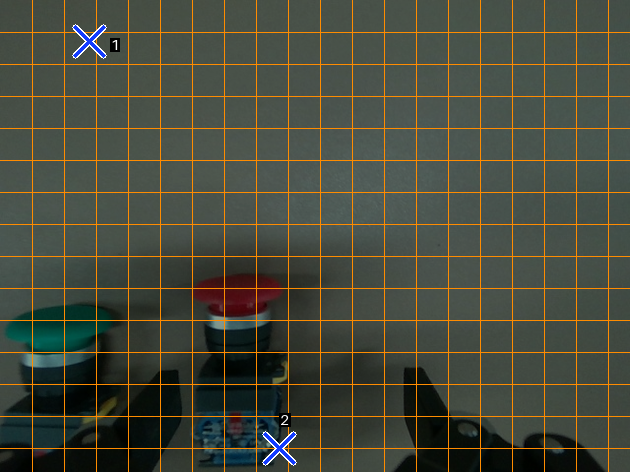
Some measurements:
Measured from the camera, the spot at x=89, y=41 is 18 cm away.
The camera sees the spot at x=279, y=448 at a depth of 19 cm.
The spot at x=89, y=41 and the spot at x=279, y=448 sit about 22 cm from each other.
